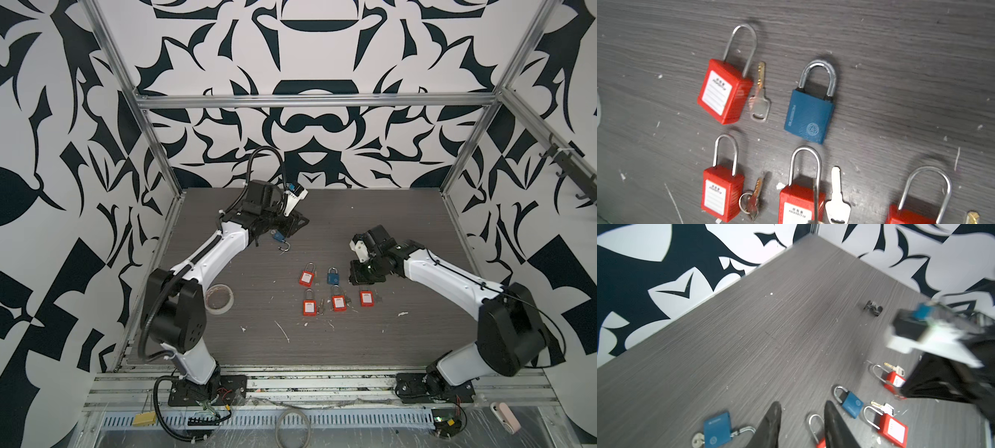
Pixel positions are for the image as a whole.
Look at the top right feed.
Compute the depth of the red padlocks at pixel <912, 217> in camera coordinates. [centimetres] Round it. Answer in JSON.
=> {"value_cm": 15}
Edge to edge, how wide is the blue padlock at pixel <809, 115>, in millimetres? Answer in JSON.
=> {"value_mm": 37}
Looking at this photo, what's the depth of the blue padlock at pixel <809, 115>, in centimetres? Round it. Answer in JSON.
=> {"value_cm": 16}
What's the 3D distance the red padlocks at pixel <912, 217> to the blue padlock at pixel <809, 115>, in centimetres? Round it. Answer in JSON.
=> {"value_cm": 11}
